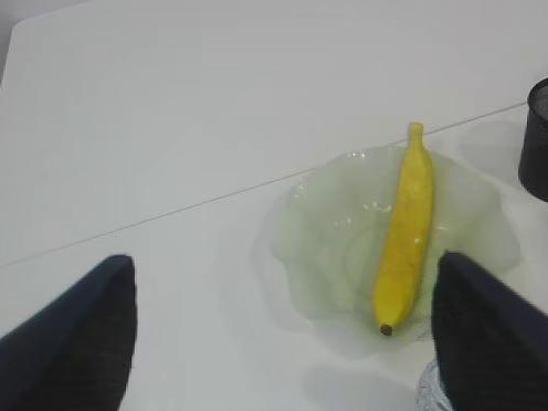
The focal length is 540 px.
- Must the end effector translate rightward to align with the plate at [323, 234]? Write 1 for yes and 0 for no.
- 1
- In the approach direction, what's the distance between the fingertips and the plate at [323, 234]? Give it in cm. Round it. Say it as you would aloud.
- Thirty-nine centimetres.
